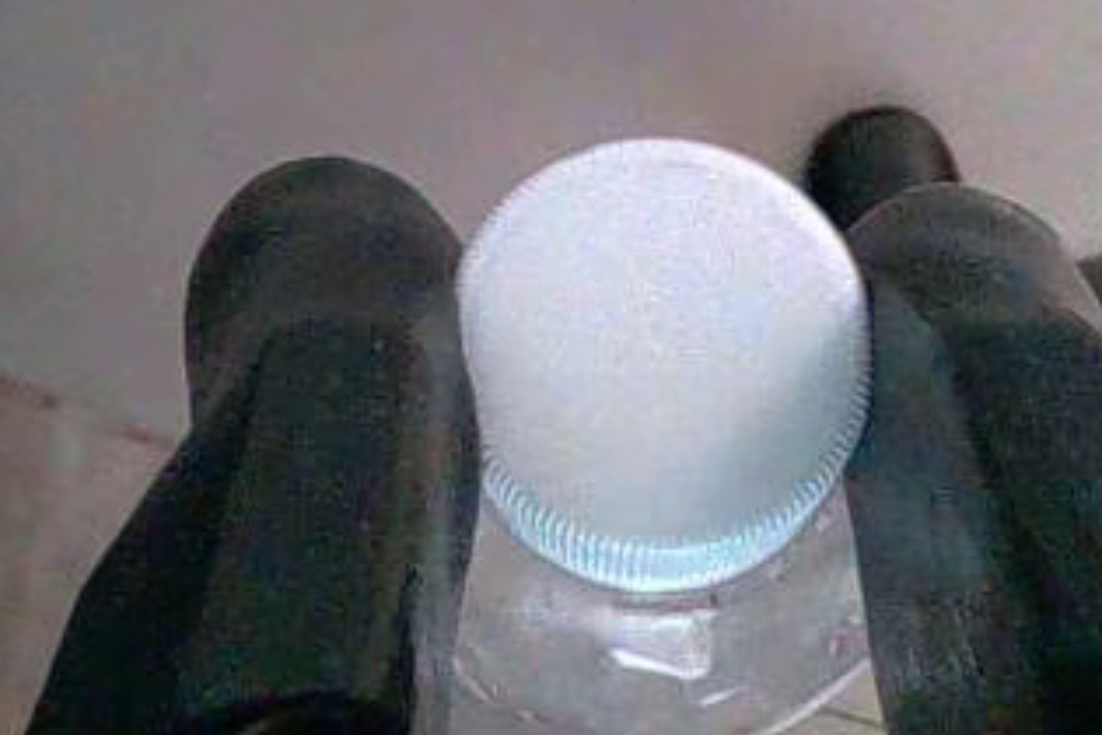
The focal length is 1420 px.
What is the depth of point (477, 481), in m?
0.089
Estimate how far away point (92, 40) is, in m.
0.663
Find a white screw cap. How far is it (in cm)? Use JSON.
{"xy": [669, 355], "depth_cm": 9.0}
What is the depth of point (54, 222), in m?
0.679
